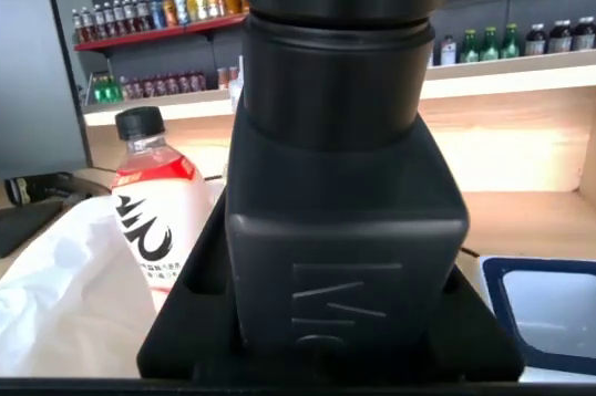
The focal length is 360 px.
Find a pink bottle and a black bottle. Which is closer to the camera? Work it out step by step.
Pink bottle: at (156, 221), depth ≈ 23.7 cm
Black bottle: at (340, 221), depth ≈ 5.2 cm
Comparison: 5.2 < 23.7
Closer: black bottle
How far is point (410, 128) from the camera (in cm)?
6.6
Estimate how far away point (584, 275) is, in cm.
25.2
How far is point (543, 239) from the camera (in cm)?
40.8
